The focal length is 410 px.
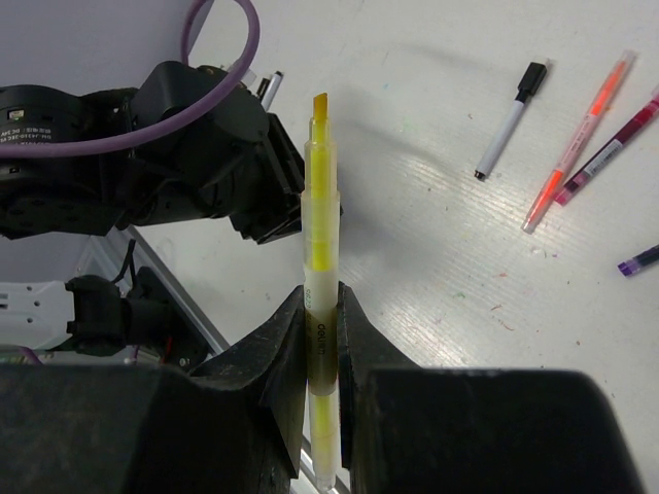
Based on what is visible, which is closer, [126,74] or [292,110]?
[292,110]

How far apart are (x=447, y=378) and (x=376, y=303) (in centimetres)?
36.7

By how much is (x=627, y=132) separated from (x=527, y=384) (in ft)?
1.112

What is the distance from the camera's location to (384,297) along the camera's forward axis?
0.393m

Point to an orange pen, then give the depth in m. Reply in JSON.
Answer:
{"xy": [577, 140], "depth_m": 0.315}

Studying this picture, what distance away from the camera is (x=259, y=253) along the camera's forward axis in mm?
498

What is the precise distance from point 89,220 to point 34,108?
2.63 inches

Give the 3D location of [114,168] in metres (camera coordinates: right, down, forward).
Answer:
(-0.130, -0.045, 0.235)

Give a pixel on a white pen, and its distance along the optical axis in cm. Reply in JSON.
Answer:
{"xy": [508, 129], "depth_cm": 34.5}

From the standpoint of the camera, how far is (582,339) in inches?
11.70

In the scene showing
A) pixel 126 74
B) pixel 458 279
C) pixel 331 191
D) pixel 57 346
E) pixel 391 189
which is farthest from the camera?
pixel 126 74

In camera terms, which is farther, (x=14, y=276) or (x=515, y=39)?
(x=14, y=276)

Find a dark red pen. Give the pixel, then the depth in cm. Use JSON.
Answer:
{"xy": [615, 148], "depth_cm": 29.7}

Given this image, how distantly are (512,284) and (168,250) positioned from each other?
48.7 cm

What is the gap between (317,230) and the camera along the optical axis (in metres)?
0.106

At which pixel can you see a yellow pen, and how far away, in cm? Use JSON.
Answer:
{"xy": [319, 206], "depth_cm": 10.3}

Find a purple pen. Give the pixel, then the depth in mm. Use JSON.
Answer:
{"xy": [640, 259], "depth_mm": 279}

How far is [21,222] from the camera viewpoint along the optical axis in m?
0.226

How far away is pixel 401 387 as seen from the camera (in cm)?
3.4

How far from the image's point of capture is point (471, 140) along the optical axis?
368 mm

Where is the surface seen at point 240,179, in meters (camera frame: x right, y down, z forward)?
(-0.076, -0.051, 0.316)

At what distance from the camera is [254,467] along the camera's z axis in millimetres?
63
